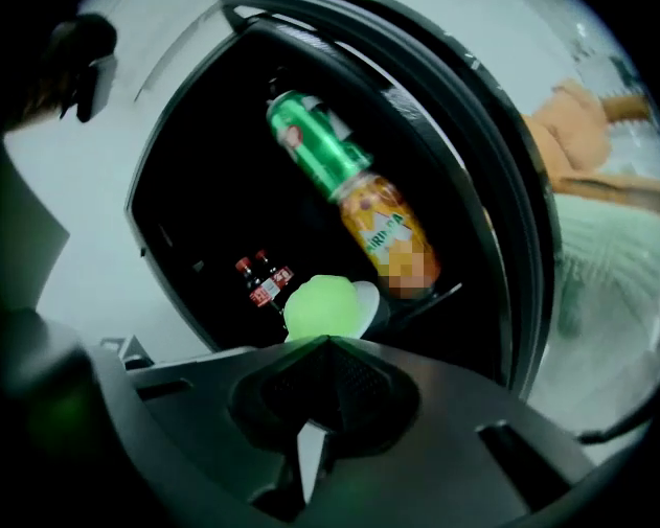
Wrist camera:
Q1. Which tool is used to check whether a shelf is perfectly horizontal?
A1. A spirit level

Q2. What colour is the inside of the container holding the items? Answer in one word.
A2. Black

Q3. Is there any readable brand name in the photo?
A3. Yes, a brand name can be read on one of the drinks.

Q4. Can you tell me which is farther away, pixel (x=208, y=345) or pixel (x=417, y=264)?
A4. pixel (x=208, y=345)

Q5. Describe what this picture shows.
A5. A wrist or gripper camera looks into a dark container holding a green can, an orange Mirinda can, two tiny dark bottles with red caps and a rounded light green object.

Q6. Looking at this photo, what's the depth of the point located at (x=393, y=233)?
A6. 119 millimetres

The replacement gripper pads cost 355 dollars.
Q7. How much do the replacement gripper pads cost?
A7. They cost 355 dollars.

